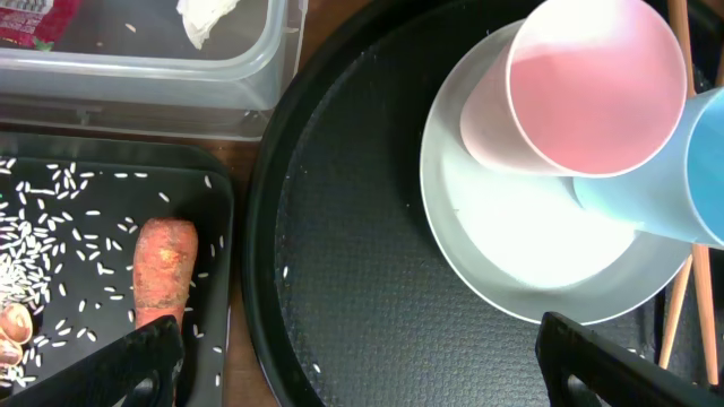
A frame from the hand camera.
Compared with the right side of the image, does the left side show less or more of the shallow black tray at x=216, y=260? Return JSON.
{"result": "more"}

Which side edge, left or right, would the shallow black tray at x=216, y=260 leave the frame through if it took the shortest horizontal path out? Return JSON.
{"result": "left"}

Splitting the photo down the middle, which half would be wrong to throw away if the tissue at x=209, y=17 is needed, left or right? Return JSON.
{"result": "left"}

